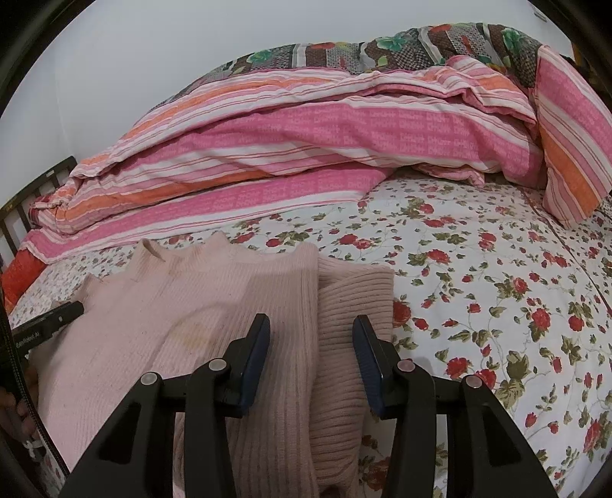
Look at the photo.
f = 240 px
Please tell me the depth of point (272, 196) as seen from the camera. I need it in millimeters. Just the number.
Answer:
324
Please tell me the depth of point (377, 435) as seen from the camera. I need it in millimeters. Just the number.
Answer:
84
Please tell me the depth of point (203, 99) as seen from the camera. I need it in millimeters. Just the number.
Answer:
305
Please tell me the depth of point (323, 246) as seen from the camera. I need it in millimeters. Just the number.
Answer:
230
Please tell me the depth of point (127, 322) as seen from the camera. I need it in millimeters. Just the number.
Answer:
169
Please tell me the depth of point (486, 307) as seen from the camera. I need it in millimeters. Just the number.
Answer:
129
